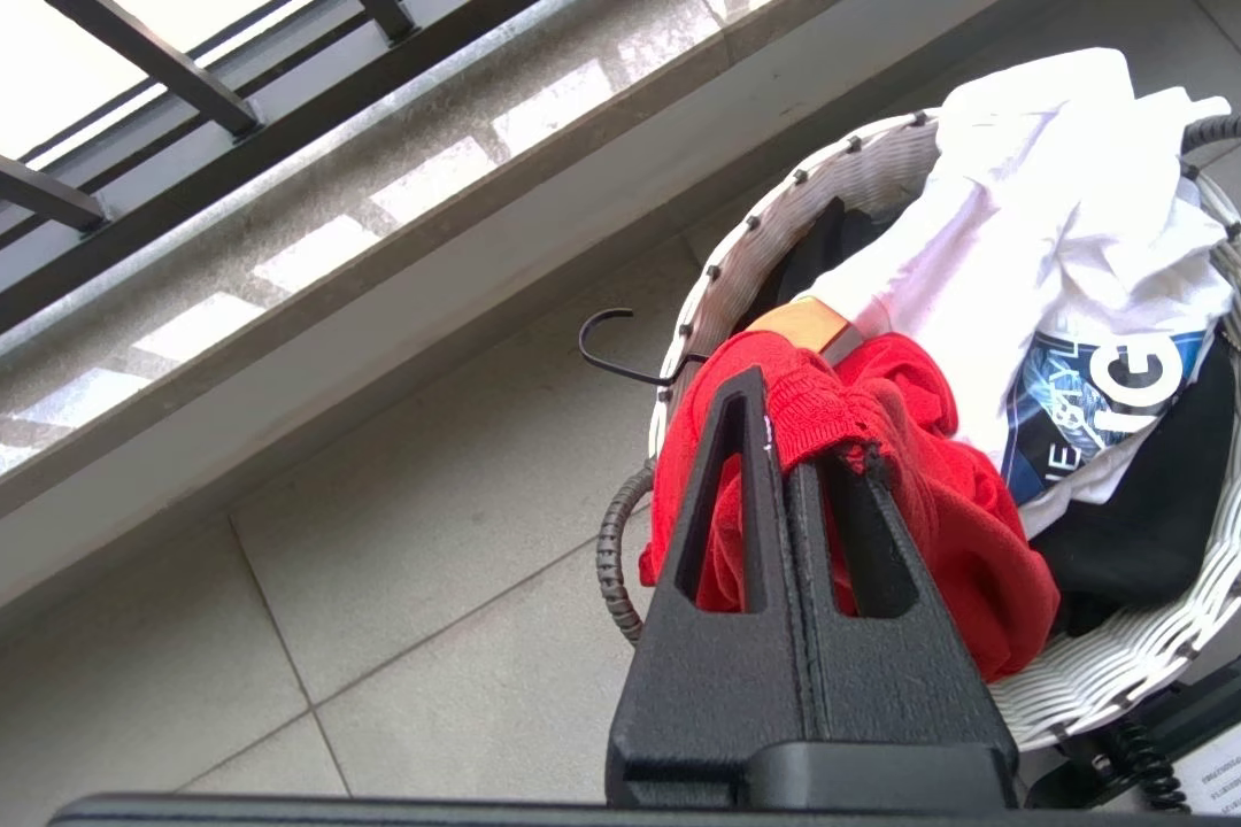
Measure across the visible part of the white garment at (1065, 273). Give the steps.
Physical span ≈ 18.2 cm
Endpoints: (930, 175), (1194, 367)
Apparent span = √((1194 - 930)² + (367 - 175)²) = 326 px
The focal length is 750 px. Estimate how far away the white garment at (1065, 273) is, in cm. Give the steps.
Distance = focal length × physical span / apparent span = 750 × 18.2 / 326 = 41.9 cm
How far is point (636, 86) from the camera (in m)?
0.553
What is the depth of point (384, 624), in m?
0.806
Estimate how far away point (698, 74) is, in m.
0.573
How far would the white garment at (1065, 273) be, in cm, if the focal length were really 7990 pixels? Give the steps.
Distance = focal length × physical span / apparent span = 7990 × 18.2 / 326 = 446.1 cm
